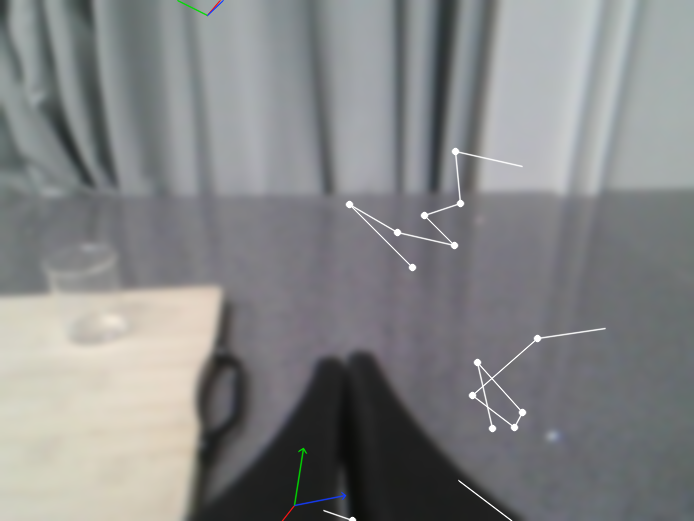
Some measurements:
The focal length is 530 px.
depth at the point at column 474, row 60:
74.5 cm
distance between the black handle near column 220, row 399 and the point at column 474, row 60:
58.9 cm
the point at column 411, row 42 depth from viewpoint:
71.9 cm
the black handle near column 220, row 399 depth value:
36.3 cm
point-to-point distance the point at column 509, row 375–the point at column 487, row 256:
21.6 cm
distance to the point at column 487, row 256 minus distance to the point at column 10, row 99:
-9.6 cm
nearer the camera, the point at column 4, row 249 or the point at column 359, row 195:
The point at column 4, row 249
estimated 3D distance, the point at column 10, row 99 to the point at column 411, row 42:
52.7 cm
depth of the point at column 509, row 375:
39.6 cm
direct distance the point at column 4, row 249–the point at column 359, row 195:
44.5 cm
